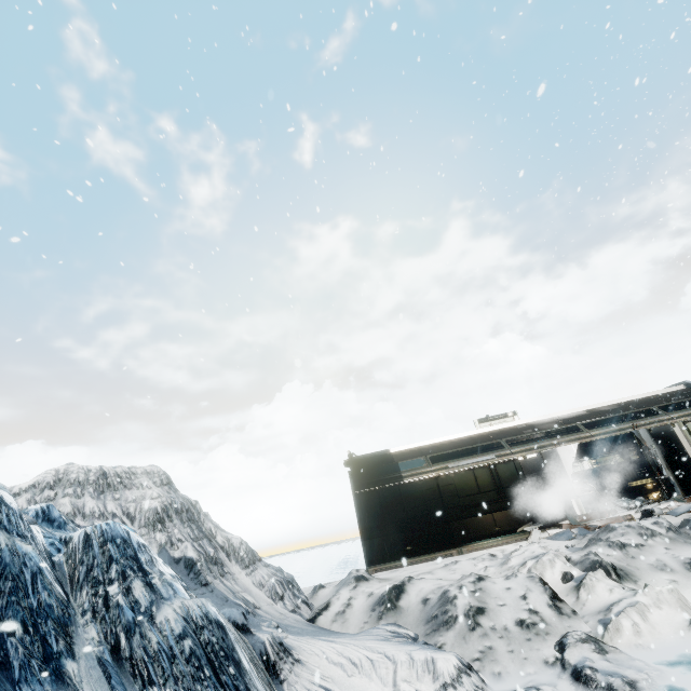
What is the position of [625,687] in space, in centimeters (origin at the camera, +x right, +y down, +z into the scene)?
(424, 518, 523)

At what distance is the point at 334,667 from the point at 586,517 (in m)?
11.6

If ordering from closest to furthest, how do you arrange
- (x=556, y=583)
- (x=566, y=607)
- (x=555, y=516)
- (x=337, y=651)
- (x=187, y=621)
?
(x=187, y=621) → (x=337, y=651) → (x=566, y=607) → (x=556, y=583) → (x=555, y=516)

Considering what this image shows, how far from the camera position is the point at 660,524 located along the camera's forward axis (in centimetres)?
1020

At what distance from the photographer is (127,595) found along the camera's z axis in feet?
16.6

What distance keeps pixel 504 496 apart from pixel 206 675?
1304cm

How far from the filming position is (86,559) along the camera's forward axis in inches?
212

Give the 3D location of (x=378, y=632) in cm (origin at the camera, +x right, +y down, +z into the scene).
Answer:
(73, 636, 767)

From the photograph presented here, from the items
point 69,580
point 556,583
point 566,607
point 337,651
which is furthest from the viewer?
point 556,583

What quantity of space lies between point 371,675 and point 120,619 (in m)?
4.38

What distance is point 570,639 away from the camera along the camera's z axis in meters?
6.59

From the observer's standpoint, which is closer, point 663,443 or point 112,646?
point 112,646

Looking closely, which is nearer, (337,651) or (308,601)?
(337,651)

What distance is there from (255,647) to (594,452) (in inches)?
941

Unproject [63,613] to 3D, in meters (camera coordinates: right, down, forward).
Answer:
(-3.76, 3.58, 4.61)

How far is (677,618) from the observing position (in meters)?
6.76

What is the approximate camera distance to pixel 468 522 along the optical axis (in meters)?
13.9

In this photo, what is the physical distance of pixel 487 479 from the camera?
14492mm

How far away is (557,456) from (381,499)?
751 cm

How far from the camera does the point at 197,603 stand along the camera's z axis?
17.0 feet

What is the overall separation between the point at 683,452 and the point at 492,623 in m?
12.9

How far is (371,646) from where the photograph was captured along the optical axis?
270 inches

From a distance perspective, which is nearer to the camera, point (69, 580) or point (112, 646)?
point (112, 646)
